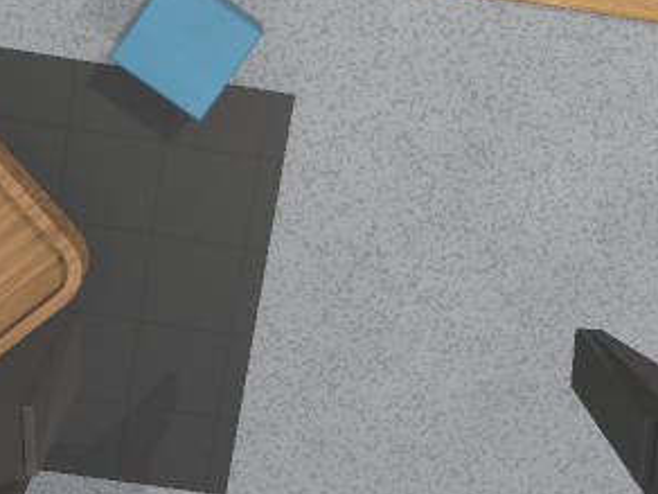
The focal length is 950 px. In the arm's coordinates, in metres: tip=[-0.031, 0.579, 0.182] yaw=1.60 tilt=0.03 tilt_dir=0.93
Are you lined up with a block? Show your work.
Block: at (188, 41)
Going straight down, the gripper lands at: (283, 104)
Offset right in the picture ≈ -0.039 m
Offset up in the picture ≈ 0.033 m
Picture right, in the arm's axes = (cos(yaw), sin(yaw)) = (cos(1.60), sin(1.60)) = (-0.029, 1.000)
Picture up, in the arm's axes = (-sin(yaw), cos(yaw)) = (-1.000, -0.029)
Move = offset right × picture right + offset up × picture up = -0.039 × (-0.029, 1.000) + 0.033 × (-1.000, -0.029) = (-0.032, -0.040) m
New position = tip + move = (-0.031, 0.579) + (-0.032, -0.040) = (-0.063, 0.539) m
Distance to move = √((-0.032)² + (-0.040)²) = 0.051 m
Lined up (within 0.02 m)? 0.051 ≥ 0.02, so no
